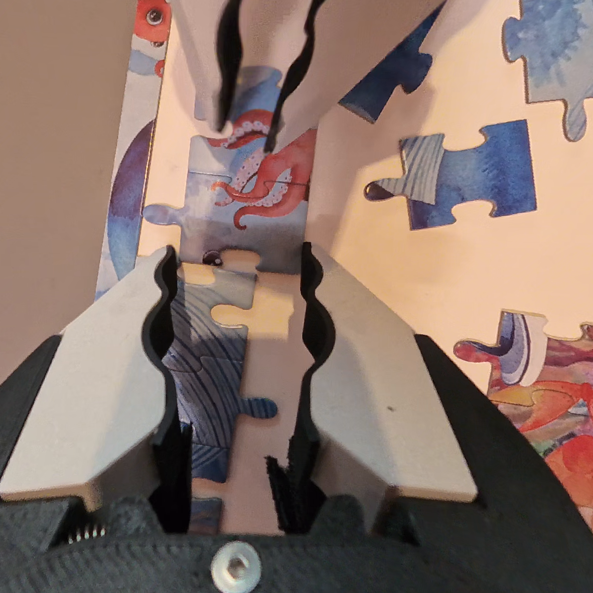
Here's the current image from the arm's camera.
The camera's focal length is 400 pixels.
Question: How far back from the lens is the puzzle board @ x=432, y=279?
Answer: 0.162 m

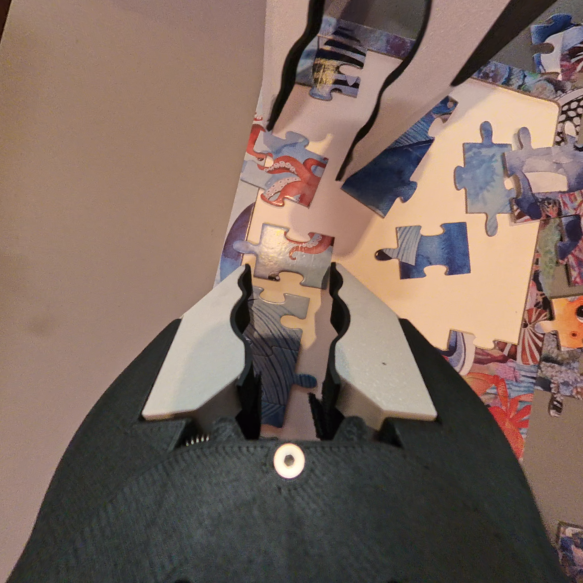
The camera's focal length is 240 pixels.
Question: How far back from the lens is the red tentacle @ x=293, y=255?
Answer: 0.156 m

